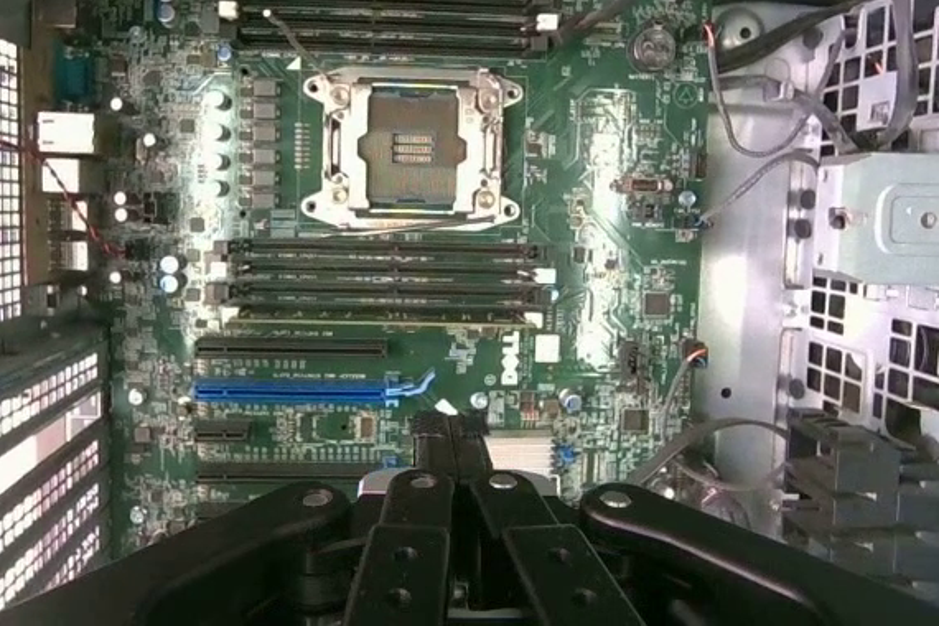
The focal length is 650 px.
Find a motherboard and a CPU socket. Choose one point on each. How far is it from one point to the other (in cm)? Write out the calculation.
Motherboard: at (391, 205), depth ≈ 30.6 cm
CPU socket: at (414, 135), depth ≈ 30.6 cm
Offset across the image ≈ 3.4 cm
Depth offset = 30.6 - 30.6 = 0.0 cm
Straight-line distance = √(offset across the image² + depth offset²) = √(3.4² + 0.0²) = 3.4 cm
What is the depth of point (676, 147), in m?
0.316
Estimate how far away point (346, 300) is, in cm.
31.0
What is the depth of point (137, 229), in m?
0.305
